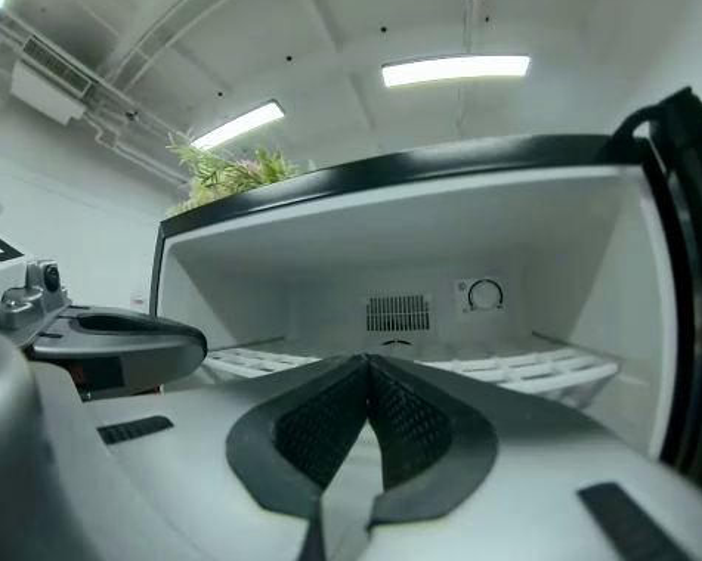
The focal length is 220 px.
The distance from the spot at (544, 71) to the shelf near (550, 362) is 3.5 m.
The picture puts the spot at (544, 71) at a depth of 1.4 m.
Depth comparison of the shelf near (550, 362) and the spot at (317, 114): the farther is the spot at (317, 114).
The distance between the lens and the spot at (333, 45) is 1.5 m.
